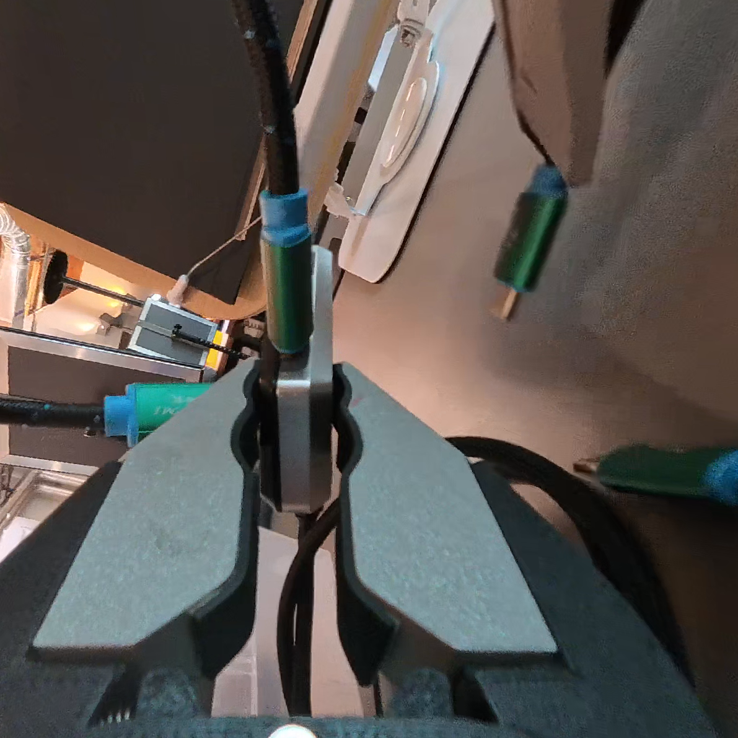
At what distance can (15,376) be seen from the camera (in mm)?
688

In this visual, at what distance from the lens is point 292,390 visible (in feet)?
0.362

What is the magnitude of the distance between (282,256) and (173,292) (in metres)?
0.216

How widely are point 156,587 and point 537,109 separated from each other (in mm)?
136

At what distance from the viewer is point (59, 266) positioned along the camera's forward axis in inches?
130.29

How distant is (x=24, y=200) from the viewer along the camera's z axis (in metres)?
0.317

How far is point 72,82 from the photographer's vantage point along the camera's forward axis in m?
0.307

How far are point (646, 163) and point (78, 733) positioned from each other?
0.640ft

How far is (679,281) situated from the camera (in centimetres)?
14.4

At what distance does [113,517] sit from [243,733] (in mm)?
43

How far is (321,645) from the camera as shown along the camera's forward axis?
0.825 feet

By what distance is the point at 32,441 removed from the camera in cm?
73.5

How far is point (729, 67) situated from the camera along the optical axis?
157 millimetres

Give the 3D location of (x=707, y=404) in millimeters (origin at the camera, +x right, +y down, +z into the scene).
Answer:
(74, 9, 125)

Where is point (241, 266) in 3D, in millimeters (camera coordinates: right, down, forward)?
(-74, -56, 278)

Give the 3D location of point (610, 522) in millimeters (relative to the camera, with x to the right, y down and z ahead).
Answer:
(57, 38, 128)
